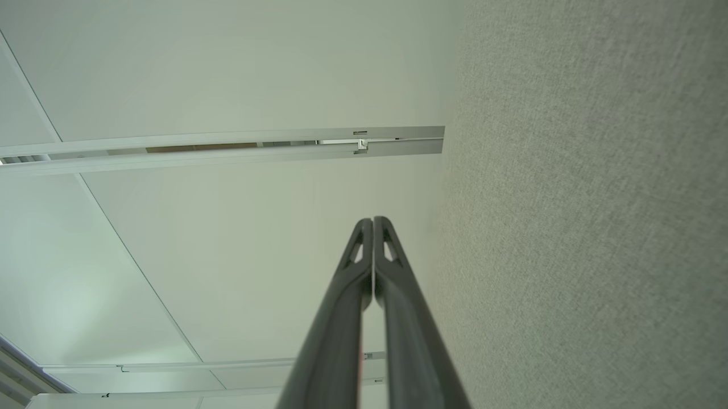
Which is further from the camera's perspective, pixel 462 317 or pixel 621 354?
pixel 462 317

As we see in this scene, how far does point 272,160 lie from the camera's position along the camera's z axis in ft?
2.413

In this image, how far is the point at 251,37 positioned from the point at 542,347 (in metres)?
0.711

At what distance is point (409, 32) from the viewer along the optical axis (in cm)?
60.4

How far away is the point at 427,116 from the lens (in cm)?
70.5

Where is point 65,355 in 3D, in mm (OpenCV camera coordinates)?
(-1261, 645, 1114)

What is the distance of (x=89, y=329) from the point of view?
3.385ft

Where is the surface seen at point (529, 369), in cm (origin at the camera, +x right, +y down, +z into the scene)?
(12.9, 13.0, 21.6)

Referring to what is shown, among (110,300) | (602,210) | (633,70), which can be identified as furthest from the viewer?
(110,300)

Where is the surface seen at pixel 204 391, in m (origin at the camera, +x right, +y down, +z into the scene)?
(-0.734, 0.864, 1.264)

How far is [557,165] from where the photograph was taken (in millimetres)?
181

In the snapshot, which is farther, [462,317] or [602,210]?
[462,317]

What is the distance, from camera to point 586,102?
0.515 feet

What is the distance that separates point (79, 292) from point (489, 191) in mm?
1324

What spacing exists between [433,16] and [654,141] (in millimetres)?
595

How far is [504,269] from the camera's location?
0.806ft

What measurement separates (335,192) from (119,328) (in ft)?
3.316

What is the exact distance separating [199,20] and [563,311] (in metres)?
0.763

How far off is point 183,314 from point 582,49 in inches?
49.66

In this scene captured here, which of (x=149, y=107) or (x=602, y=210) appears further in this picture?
(x=149, y=107)

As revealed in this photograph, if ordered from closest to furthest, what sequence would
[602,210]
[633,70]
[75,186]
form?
[633,70] < [602,210] < [75,186]

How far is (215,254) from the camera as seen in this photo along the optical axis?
877 millimetres

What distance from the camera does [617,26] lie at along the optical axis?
5.33 inches
